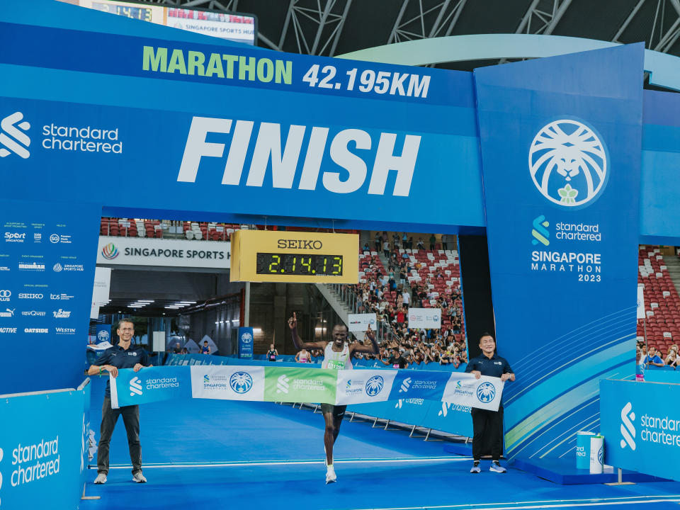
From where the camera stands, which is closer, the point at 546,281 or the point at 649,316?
the point at 546,281

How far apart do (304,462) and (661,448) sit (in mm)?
4731

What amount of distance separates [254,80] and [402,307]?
62.3 ft

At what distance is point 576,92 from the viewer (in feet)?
34.2

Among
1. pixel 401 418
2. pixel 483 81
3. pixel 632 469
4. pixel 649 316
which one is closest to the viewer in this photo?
pixel 632 469

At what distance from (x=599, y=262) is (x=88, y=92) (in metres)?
7.43

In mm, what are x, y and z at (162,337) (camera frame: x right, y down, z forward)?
(-5967, 2775, 23688)

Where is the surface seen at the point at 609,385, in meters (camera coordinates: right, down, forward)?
(3.42, 1.66, 8.94)

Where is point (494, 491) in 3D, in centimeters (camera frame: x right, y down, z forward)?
(177, 270, 804)

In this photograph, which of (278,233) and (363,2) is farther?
(363,2)

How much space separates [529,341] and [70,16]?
7456 mm

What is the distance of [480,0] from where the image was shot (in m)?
30.7

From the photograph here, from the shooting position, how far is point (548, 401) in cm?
995

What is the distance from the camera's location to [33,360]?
26.9ft

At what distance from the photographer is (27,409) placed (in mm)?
4562

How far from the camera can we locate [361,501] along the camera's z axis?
7.44 meters

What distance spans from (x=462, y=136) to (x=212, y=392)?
4.98 m

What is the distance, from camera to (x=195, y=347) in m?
34.9

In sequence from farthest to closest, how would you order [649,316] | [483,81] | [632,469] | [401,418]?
[649,316], [401,418], [483,81], [632,469]

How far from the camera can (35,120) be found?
8.54 m

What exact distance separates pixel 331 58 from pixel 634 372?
244 inches

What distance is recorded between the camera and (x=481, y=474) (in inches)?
359

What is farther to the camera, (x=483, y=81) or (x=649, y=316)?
(x=649, y=316)
